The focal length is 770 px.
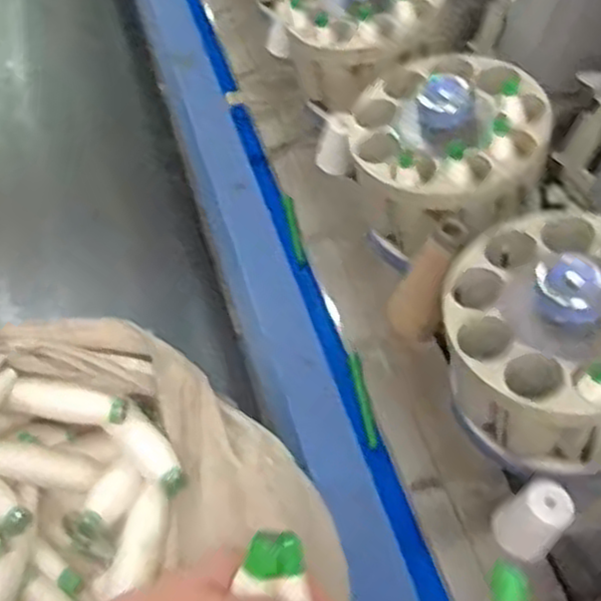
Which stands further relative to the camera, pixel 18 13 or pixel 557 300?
pixel 18 13

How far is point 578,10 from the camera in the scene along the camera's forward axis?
46.10 inches

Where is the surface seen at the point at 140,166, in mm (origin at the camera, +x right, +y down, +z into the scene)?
(-443, -367, 2094)

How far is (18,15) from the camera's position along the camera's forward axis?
2.284 metres

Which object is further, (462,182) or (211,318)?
(211,318)

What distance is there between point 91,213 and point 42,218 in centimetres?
12.8

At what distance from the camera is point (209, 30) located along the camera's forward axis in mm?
2230

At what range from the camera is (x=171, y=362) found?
73.8cm

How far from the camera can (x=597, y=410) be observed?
2.556 ft

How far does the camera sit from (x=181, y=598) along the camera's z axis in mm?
392

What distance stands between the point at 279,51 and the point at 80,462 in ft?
2.815

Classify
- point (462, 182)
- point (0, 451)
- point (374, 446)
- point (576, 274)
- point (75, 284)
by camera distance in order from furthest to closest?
point (75, 284), point (374, 446), point (462, 182), point (576, 274), point (0, 451)

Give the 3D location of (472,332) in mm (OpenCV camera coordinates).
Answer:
(187, 35, 858)

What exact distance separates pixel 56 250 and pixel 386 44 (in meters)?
1.200

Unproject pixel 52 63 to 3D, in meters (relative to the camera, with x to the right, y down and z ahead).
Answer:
(-0.717, -0.684, 2.180)

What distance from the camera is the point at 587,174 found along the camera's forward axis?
1.175 metres

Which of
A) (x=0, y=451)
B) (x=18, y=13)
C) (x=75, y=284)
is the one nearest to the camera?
(x=0, y=451)

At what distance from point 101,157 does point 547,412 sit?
155.2 centimetres

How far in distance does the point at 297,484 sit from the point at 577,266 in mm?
358

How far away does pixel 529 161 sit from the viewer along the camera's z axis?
96.6 cm

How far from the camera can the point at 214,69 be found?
2.093m

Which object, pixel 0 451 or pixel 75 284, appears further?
pixel 75 284

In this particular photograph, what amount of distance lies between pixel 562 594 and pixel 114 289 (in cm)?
132.3
